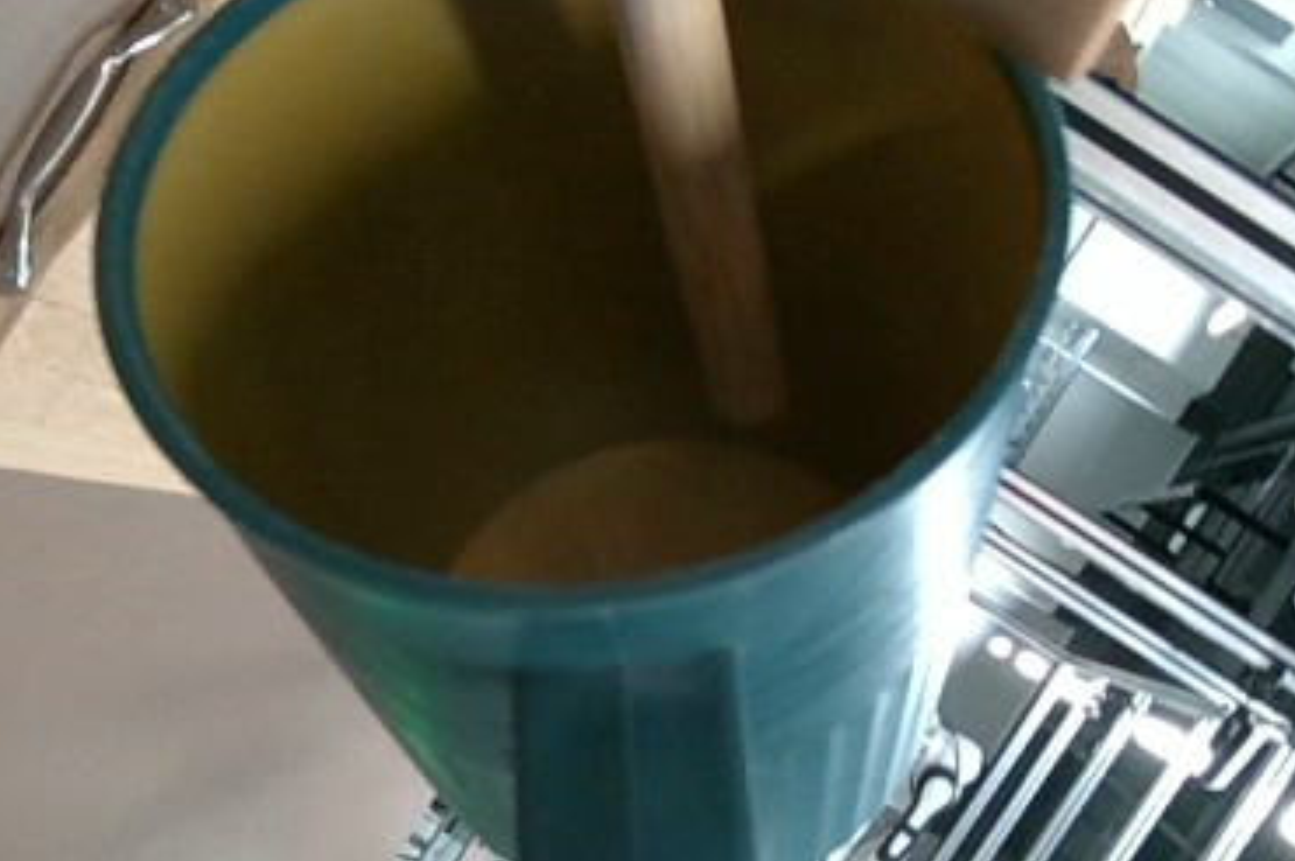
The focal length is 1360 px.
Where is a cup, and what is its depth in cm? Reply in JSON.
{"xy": [652, 635], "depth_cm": 9.4}
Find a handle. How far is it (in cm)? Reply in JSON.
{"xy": [131, 47], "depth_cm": 44.3}
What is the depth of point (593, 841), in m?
0.094
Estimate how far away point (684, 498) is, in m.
0.174
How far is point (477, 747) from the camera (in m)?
0.114
